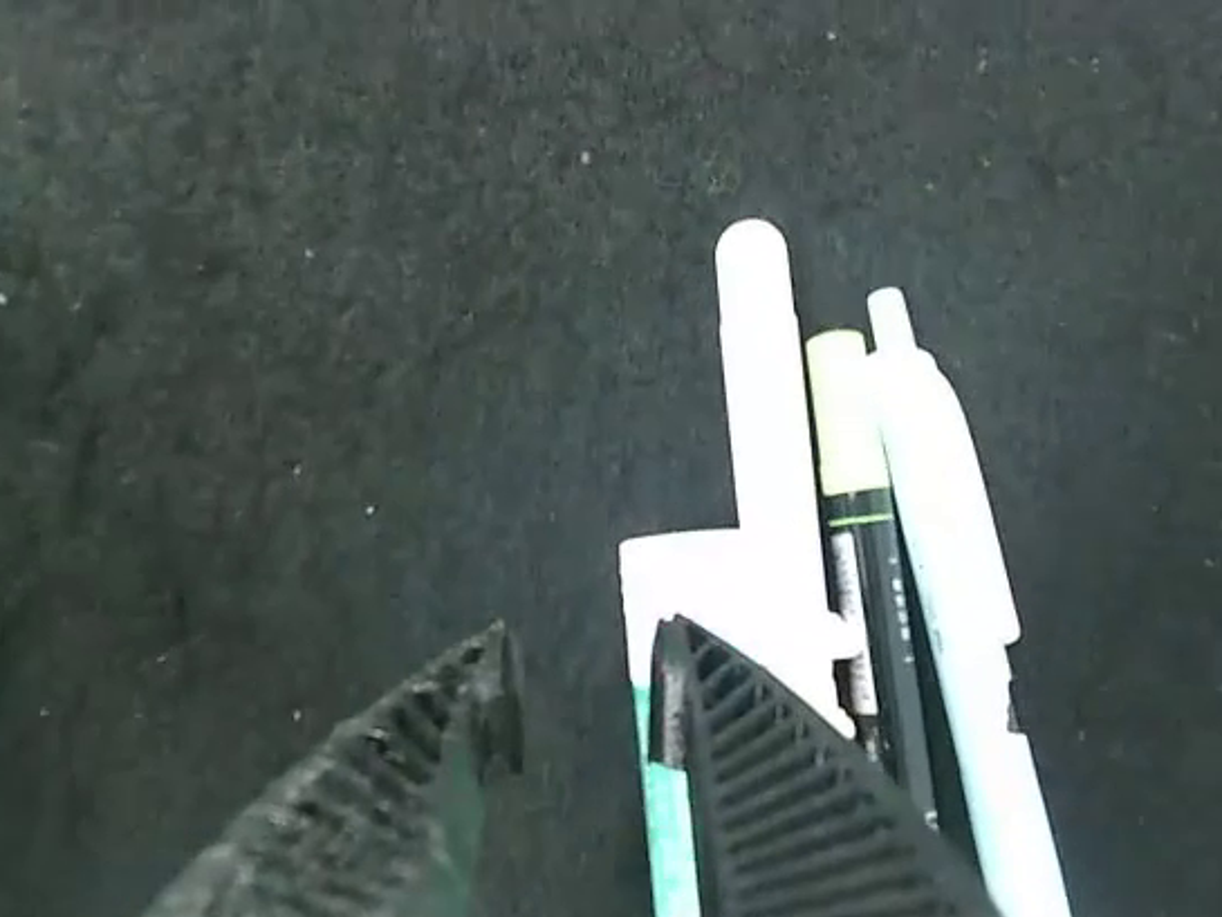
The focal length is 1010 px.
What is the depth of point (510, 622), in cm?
16.5
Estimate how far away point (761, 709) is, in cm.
11.3
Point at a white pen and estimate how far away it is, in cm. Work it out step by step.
Location: (956, 554)
Edges: (934, 659), (1015, 640)
Size in the image = sqrt((1015 - 934)^2 + (659 - 640)^2) = 83 px
Actual size ≈ 1.3 cm
Depth = focal length * actual size / size in the image = 1010 * 1.3 / 83 = 15.8 cm
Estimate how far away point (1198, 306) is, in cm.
17.6
